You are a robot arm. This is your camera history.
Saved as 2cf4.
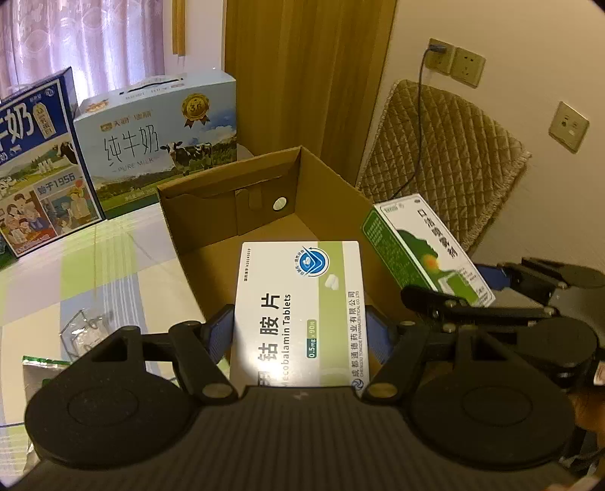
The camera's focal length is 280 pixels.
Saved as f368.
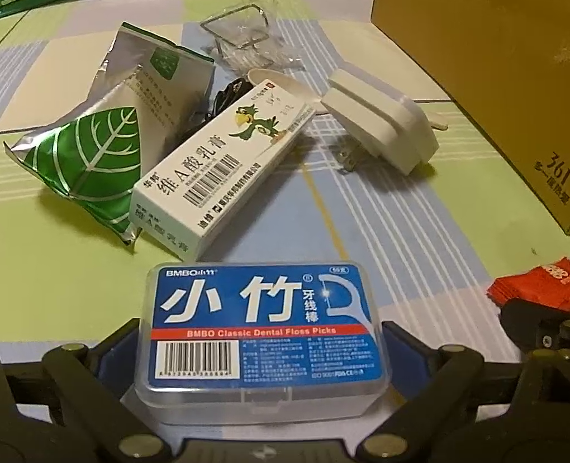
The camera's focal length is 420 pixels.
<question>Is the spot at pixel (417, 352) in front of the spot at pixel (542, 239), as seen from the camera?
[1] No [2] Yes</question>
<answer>2</answer>
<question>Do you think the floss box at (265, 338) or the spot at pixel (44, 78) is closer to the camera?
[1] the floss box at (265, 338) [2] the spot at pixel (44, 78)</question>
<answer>1</answer>
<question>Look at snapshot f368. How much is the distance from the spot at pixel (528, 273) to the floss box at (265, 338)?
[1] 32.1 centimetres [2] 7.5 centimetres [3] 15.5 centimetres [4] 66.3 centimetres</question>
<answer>3</answer>
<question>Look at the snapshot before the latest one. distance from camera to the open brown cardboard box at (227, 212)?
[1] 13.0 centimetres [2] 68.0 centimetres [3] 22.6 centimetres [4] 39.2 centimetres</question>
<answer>4</answer>
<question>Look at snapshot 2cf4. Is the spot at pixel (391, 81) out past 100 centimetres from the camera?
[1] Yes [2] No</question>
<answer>2</answer>
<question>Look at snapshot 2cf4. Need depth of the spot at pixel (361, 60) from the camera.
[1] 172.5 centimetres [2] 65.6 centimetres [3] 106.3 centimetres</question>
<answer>2</answer>
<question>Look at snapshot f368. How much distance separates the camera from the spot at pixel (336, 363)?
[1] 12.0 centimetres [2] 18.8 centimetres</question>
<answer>1</answer>
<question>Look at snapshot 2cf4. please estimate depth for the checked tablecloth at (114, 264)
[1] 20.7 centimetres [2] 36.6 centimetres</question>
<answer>2</answer>
